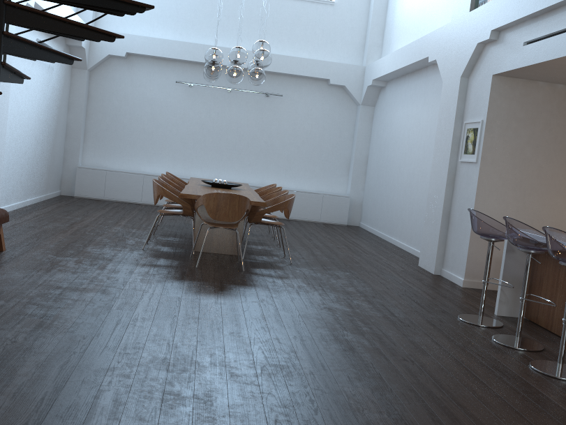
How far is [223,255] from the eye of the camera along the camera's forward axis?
7619 mm

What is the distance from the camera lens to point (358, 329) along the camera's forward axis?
491 centimetres

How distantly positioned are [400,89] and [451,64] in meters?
3.17

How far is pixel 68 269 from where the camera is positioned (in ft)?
19.1

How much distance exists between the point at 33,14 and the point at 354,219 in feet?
32.2

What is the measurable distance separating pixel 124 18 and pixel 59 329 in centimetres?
983

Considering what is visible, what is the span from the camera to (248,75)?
8.23m

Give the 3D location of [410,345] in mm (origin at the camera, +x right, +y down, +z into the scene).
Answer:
(954, 989, 4653)

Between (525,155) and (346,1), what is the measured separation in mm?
6998

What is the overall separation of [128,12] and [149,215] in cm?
667

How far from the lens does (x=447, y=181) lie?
7.93 meters

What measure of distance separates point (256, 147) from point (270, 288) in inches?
290

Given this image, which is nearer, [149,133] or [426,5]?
[426,5]

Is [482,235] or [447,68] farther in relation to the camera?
[447,68]

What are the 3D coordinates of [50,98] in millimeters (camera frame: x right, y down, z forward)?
(-4102, -2021, 10849)

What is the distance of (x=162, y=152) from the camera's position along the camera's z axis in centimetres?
1285

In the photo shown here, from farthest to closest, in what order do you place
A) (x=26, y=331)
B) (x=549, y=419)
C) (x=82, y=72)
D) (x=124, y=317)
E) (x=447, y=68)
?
(x=82, y=72), (x=447, y=68), (x=124, y=317), (x=26, y=331), (x=549, y=419)

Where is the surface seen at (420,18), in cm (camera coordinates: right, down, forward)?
(236, -333, 1057)

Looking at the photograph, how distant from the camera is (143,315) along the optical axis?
458cm

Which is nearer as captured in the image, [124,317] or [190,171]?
[124,317]

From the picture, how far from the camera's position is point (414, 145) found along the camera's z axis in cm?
1023

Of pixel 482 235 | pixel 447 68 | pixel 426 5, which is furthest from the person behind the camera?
pixel 426 5
